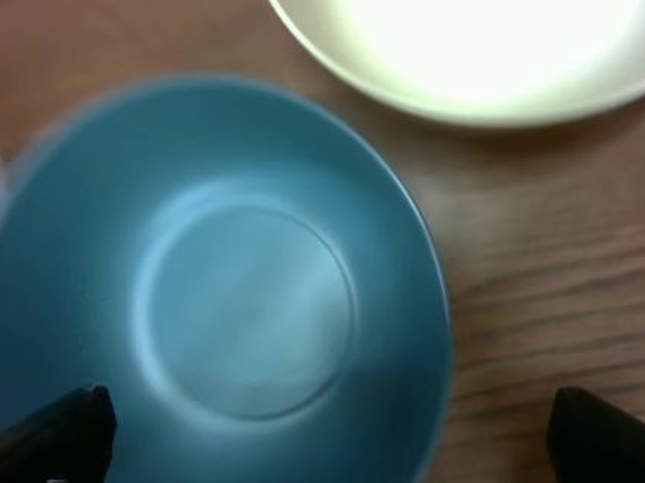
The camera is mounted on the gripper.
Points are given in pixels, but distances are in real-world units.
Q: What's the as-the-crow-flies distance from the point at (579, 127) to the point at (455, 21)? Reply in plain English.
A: The distance separating the point at (579, 127) and the point at (455, 21) is roughly 68 mm.
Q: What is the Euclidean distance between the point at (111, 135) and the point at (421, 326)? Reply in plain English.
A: The point at (421, 326) lies at a distance from the point at (111, 135) of about 132 mm.
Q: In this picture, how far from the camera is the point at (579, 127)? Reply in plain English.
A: Seen from the camera, the point at (579, 127) lies at a depth of 195 mm.
